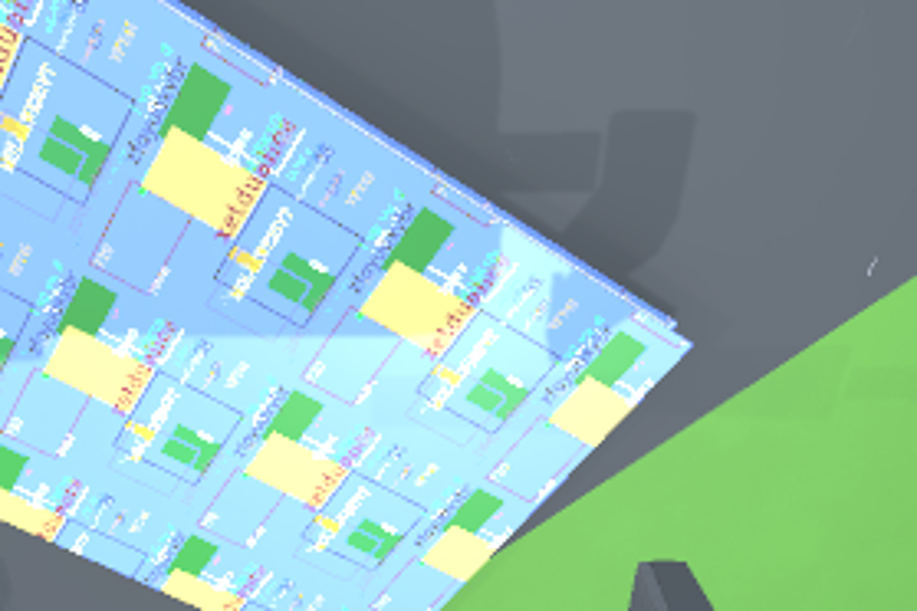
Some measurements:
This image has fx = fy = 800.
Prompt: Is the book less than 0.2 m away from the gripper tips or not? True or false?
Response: True

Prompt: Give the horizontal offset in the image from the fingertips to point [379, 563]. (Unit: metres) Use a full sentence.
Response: The left/right displacement of point [379, 563] relative to the tool tip is 0.011 m right.

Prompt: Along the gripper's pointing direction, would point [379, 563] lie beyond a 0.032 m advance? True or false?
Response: True

